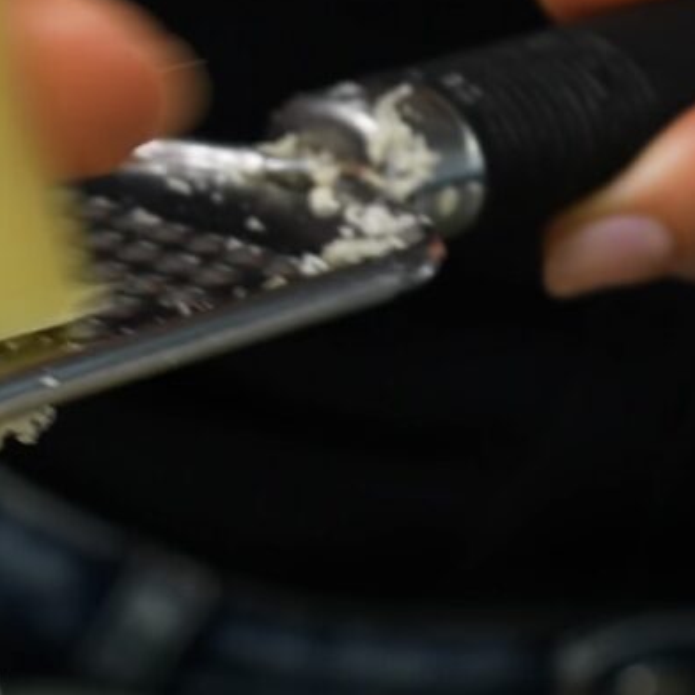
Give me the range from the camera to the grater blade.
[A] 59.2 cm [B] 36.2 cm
B
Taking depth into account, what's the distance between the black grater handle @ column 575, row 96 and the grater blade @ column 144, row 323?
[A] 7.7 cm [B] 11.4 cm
A
